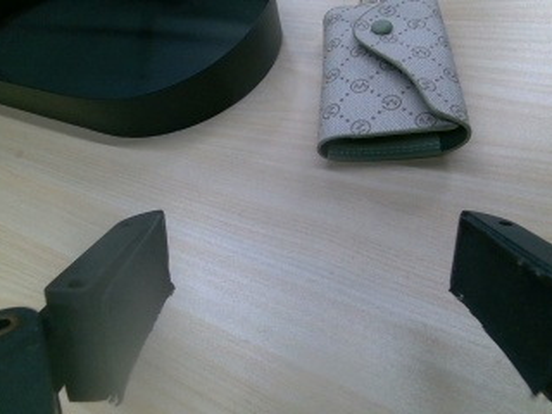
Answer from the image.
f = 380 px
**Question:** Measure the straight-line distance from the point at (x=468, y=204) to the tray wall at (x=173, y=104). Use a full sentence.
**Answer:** The real-world distance between the point at (x=468, y=204) and the tray wall at (x=173, y=104) is approximately 15 centimeters.

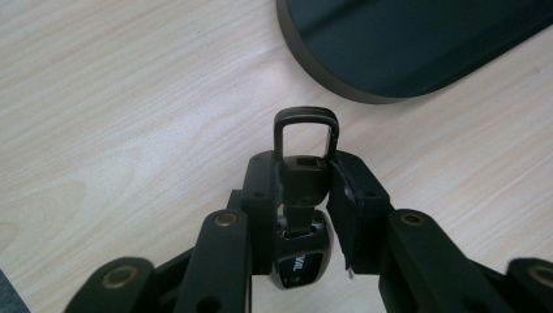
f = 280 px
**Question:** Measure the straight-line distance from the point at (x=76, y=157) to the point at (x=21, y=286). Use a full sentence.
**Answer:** The real-world distance between the point at (x=76, y=157) and the point at (x=21, y=286) is approximately 9 centimeters.

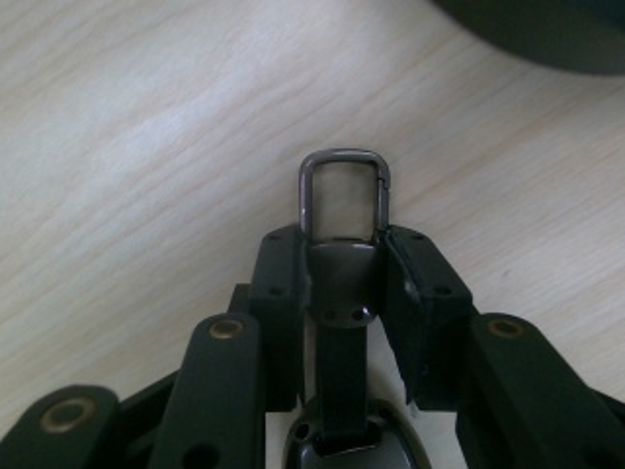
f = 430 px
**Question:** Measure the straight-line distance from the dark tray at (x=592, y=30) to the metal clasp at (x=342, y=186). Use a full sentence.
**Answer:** The real-world distance between the dark tray at (x=592, y=30) and the metal clasp at (x=342, y=186) is approximately 5 centimeters.

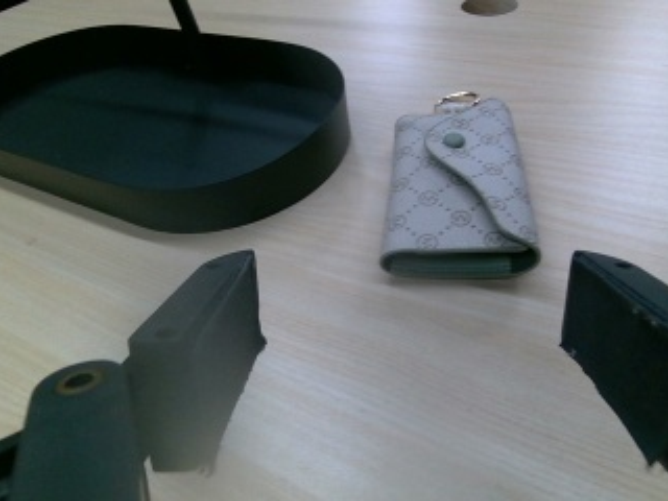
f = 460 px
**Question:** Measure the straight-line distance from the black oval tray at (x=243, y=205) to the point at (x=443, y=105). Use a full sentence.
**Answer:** The real-world distance between the black oval tray at (x=243, y=205) and the point at (x=443, y=105) is approximately 15 centimeters.

